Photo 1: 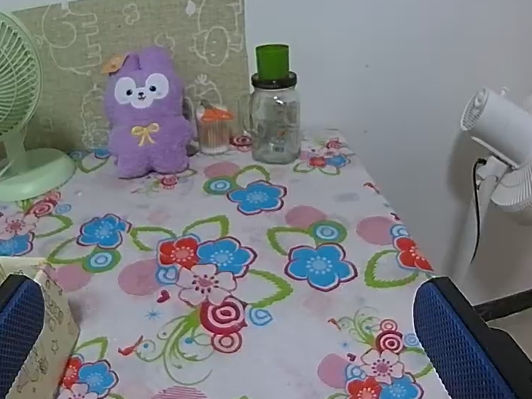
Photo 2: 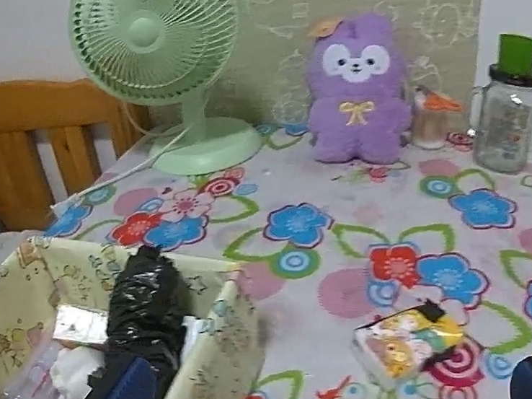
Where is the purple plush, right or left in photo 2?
Right
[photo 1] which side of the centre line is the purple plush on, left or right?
Left
